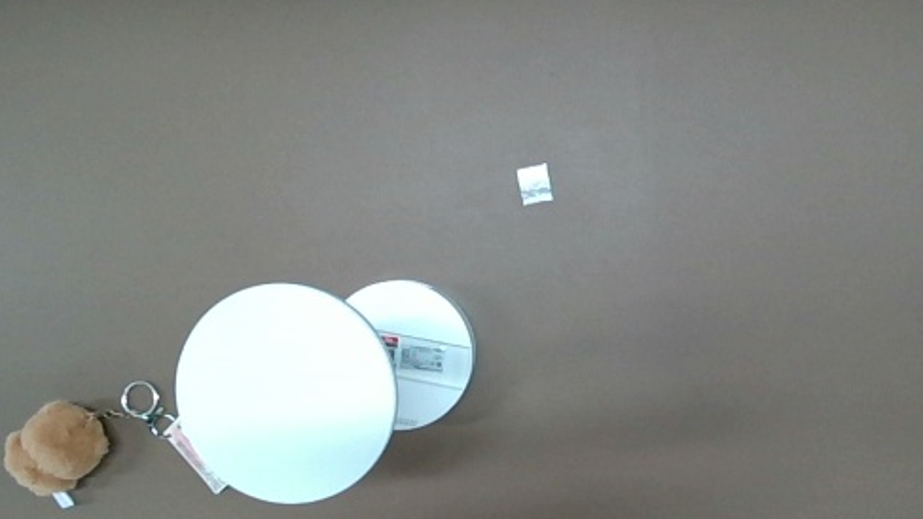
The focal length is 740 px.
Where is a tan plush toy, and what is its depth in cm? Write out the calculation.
Pixel: (61, 446)
Edge pixels: (17, 482), (93, 414)
Apparent size = sqrt((93 - 17)**2 + (482 - 414)**2) = 102 px
Physical size ~ 7.7 cm
Distance = focal length * physical size / apparent size = 740 * 7.7 / 102 = 55.9 cm
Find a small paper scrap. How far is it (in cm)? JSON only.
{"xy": [533, 177], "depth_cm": 58.5}
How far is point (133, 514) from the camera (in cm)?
61.5
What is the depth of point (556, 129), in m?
0.58
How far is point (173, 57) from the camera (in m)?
0.58
